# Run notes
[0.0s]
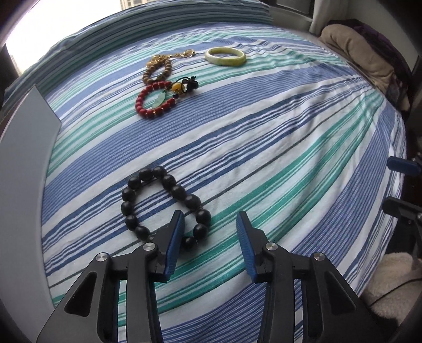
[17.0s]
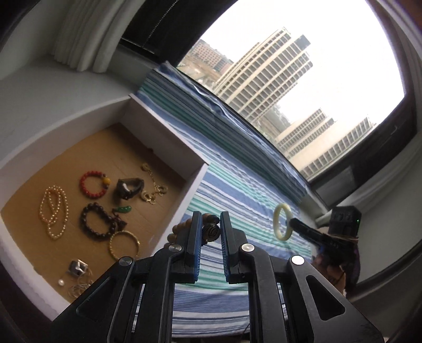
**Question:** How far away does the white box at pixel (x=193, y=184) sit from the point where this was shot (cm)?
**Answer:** 36.2 cm

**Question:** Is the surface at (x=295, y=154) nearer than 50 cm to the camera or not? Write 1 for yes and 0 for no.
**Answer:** 0

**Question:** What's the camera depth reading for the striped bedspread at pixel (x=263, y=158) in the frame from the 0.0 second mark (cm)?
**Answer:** 14.8 cm

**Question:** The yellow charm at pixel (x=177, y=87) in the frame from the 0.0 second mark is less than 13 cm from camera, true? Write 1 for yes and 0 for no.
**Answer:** 0

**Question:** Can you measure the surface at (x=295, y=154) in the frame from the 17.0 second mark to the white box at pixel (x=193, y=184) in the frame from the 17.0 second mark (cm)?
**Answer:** 91.6 cm

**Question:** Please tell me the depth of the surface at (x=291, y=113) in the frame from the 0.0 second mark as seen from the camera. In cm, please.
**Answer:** 17.8 cm

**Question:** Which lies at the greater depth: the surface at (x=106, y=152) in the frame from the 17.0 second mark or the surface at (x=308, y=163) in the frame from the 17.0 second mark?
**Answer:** the surface at (x=308, y=163) in the frame from the 17.0 second mark

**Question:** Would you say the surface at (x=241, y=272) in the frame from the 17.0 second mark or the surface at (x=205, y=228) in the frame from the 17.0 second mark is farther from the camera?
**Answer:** the surface at (x=205, y=228) in the frame from the 17.0 second mark

